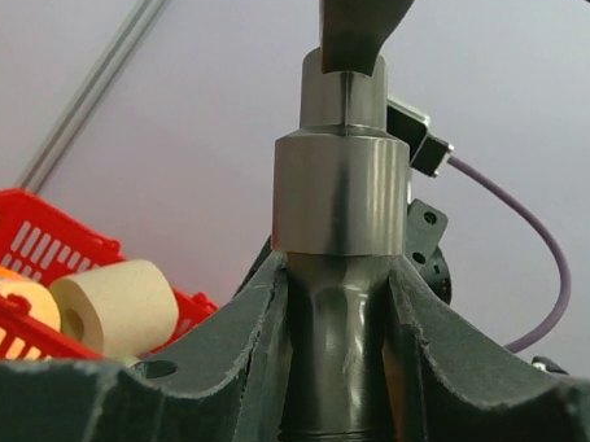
Operator: Please tell me the depth of the surface at (56, 135) as seen from the camera. Roughly is fine.
Robot: approx. 924 millimeters
Operator: Estimate how far from the lens the surface at (345, 8) is. Roughly is fine.
Robot: approx. 107 millimeters
Operator: Is the surface at (578, 279) more distant from the camera than 600 millimeters?
Robot: yes
Operator: How far away does the surface at (3, 81) sit from the point where this was shot? Roughly is fine.
Robot: approx. 782 millimeters
Operator: Depth reading at the surface at (546, 195)? Roughly is fine.
Robot: approx. 793 millimeters
Operator: Please estimate how far the surface at (3, 81) lies from the surface at (345, 8). Roughly is fine.
Robot: approx. 800 millimeters
Operator: Is the surface at (43, 279) less than 2000 millimeters out from the lens?
Robot: yes
